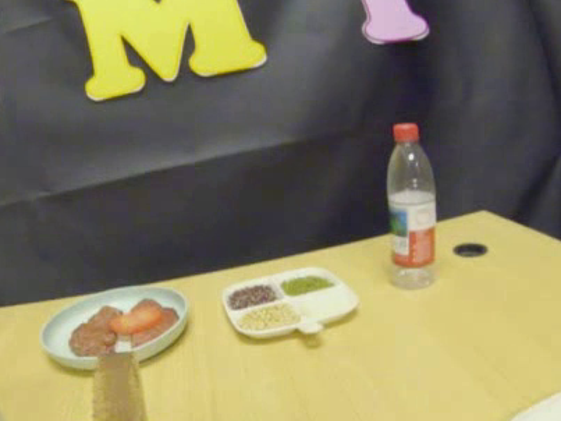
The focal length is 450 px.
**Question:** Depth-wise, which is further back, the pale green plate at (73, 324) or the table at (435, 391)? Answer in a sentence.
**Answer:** Measured from the camera, the farther of the pale green plate at (73, 324) and the table at (435, 391) is the pale green plate.

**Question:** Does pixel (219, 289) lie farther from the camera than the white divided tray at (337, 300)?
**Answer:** Yes

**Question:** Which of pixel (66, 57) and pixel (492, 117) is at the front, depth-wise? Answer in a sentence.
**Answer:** For pixel (66, 57) versus pixel (492, 117), closer to the camera is pixel (66, 57).

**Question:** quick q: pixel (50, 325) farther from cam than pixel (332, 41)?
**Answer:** No

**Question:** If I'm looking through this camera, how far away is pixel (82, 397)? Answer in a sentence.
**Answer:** The distance from the camera to pixel (82, 397) is 401 millimetres.

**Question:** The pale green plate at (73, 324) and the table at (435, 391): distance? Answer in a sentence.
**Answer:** The distance of the pale green plate at (73, 324) from the table at (435, 391) is about 489 millimetres.

